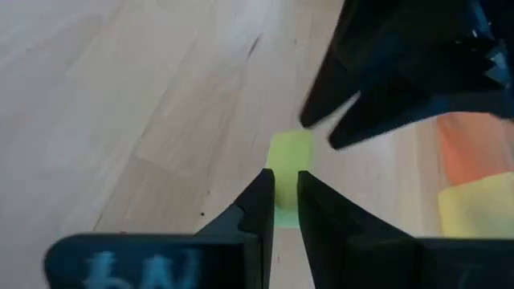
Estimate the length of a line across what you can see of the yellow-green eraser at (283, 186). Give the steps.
Actual span ≈ 4.4 cm
Edges: (277, 227), (293, 130)
Span in pixels = √((293 - 277)² + (227 - 130)²) = 98 px
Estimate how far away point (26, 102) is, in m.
0.12
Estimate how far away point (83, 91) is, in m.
0.13
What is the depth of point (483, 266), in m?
0.04
